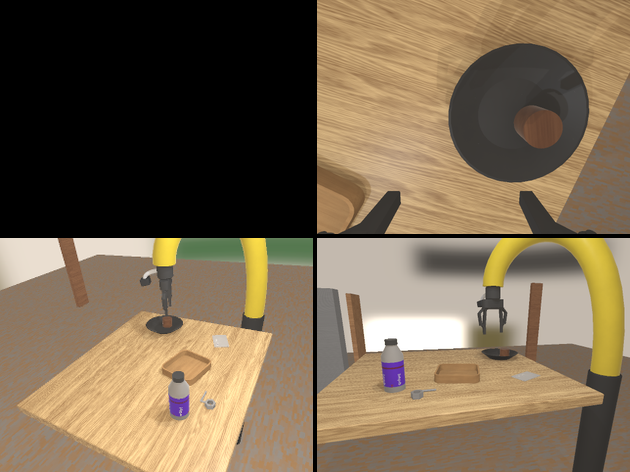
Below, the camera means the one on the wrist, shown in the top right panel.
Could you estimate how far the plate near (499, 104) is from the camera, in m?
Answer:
0.215 m
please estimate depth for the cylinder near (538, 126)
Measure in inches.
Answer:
7.4 in
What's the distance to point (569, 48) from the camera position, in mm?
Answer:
212 mm
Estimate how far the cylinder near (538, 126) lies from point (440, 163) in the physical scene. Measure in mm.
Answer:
129 mm
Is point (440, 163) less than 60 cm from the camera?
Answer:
Yes
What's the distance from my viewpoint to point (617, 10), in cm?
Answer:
20.7 cm
